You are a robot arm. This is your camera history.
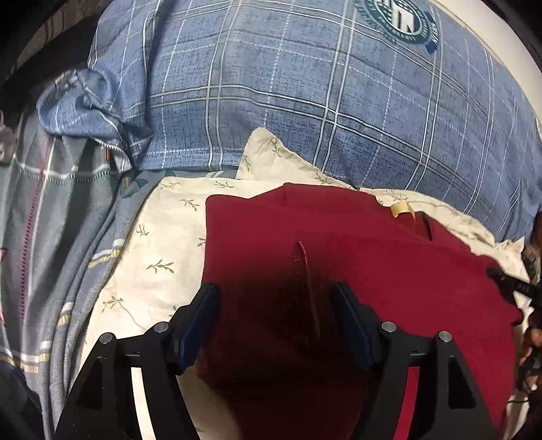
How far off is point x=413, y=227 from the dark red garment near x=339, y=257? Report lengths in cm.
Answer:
~14.7 centimetres.
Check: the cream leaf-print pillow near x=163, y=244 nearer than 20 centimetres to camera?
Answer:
Yes.
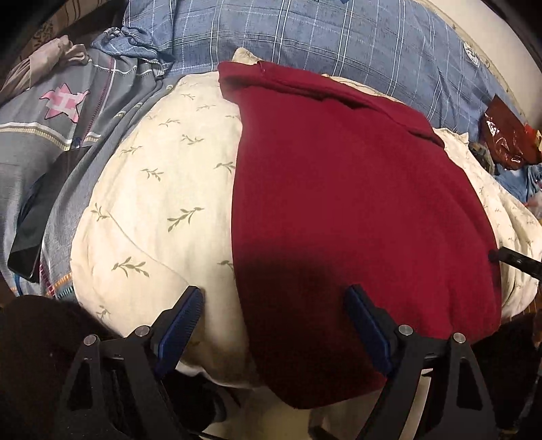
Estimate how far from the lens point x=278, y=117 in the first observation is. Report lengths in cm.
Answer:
~22.1 centimetres.
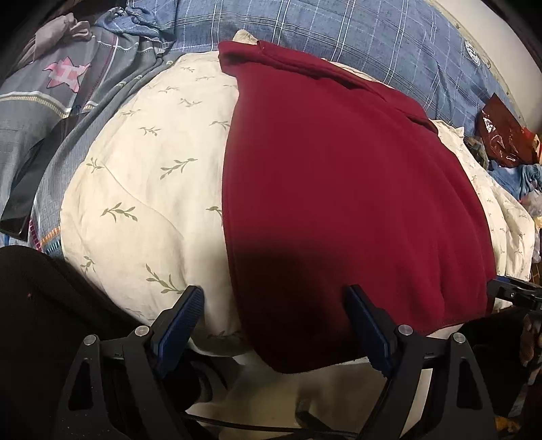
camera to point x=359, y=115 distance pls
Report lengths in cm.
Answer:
~18.9 centimetres.
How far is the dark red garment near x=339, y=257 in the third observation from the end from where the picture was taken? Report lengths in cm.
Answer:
~12.8 centimetres.
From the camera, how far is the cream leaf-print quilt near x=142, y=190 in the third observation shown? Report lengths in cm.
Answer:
~11.0 centimetres.
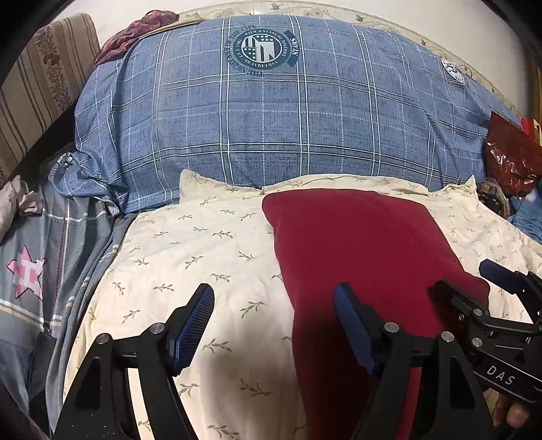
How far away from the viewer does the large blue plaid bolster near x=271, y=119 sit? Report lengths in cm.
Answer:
~35.6 centimetres.
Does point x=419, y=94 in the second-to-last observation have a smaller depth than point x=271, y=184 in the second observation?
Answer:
No.
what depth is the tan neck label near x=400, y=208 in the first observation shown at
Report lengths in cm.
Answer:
~21.3 centimetres.
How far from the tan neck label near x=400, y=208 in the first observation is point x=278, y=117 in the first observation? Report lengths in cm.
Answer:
~18.0 centimetres.
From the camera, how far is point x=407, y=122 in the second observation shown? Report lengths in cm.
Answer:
~26.1 centimetres.
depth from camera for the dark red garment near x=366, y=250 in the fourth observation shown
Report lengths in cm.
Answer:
~15.7 centimetres.
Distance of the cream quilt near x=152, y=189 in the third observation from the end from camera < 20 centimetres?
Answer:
Yes.
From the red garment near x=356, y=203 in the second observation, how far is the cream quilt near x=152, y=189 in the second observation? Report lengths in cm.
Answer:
~15.0 centimetres.
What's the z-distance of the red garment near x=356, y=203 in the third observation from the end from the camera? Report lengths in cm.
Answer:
~14.5 centimetres.
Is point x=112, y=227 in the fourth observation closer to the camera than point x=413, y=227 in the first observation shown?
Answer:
No.
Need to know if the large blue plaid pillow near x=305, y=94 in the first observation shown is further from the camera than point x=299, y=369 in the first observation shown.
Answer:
Yes.
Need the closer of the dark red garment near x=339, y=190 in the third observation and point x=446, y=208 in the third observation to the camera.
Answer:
The dark red garment near x=339, y=190 in the third observation.
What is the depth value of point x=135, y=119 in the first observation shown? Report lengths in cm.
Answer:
~20.2 centimetres.
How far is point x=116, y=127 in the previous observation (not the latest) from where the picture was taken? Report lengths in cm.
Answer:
~12.8 centimetres.
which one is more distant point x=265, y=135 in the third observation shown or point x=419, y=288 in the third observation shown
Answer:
Point x=265, y=135 in the third observation shown.
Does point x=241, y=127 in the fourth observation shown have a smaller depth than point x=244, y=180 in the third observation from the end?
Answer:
No.
